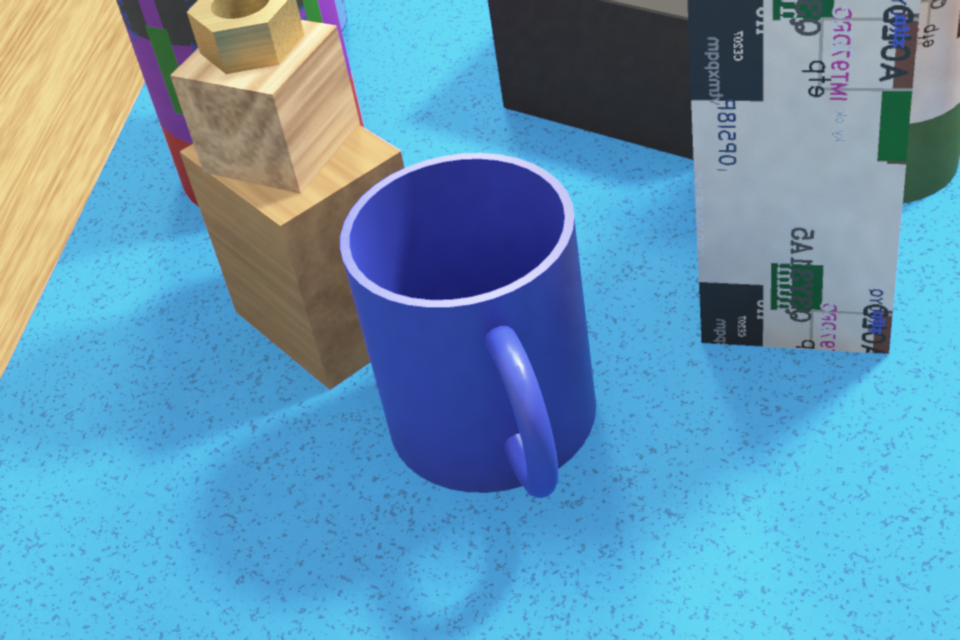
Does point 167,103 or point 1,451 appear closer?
point 1,451

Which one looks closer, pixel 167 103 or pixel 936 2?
pixel 936 2

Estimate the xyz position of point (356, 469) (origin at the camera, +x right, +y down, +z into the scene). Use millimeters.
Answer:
(-45, 54, 514)

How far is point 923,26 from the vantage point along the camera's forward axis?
520 mm

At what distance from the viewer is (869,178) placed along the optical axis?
1.526 ft

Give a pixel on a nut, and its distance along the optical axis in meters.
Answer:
(245, 35), 0.474 meters

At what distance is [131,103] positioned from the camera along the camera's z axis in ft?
7.802

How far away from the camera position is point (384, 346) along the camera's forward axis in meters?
0.464

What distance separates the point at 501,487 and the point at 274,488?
83 millimetres

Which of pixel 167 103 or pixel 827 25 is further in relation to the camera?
pixel 167 103

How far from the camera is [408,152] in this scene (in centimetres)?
64.8

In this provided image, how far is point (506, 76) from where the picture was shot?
2.122 feet

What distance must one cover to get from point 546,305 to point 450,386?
4.2 cm

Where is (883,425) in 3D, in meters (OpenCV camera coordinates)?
(0.140, 0.037, 0.495)

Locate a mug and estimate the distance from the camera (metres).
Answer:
(465, 342), 0.447 metres

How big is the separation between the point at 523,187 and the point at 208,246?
18.6 centimetres

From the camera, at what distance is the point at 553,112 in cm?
64.5

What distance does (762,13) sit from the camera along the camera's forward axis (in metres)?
0.431

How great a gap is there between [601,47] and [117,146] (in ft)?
0.794
